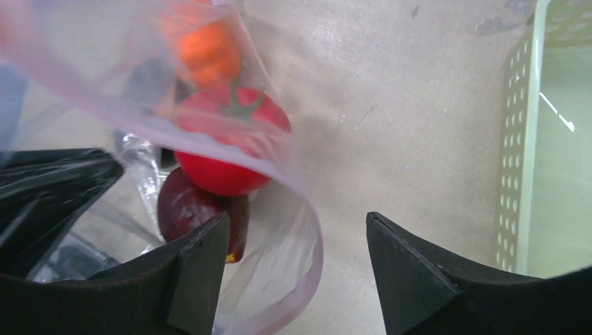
Turning the picture 90 degrees anticlockwise into portrait, which half would hold the dark red fruit at x=190, y=205, the bottom or top? -> bottom
From the camera's view, to which side is the gripper displaced from the dark red fruit at x=190, y=205, right or left? -> right
